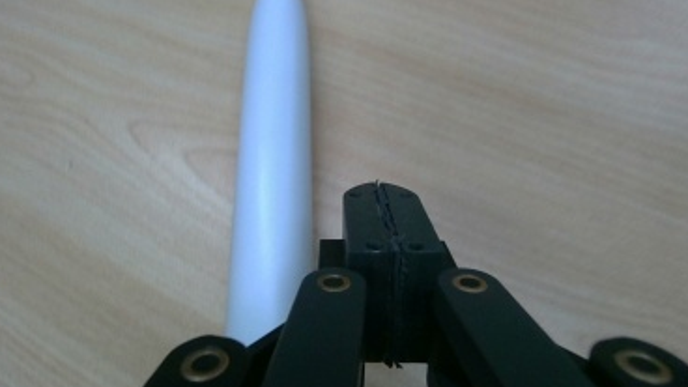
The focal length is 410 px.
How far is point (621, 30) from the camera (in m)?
0.173
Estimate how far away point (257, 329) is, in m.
0.095
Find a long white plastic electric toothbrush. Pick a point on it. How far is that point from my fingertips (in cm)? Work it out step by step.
Where the fingertips would meet: at (375, 214), depth ≈ 11.2 cm
Long white plastic electric toothbrush: at (273, 236), depth ≈ 12.7 cm
Forward = object depth − fingertip depth = 12.7 − 11.2 = 1.5 cm
Right of the fingertips ≈ -3.1 cm
Down from the fingertips ≈ 0.8 cm
Distance = √(forward² + right² + down²) = √(1.5² + (-3.1)² + 0.8²) = 3.5 cm
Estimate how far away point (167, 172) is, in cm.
15.2
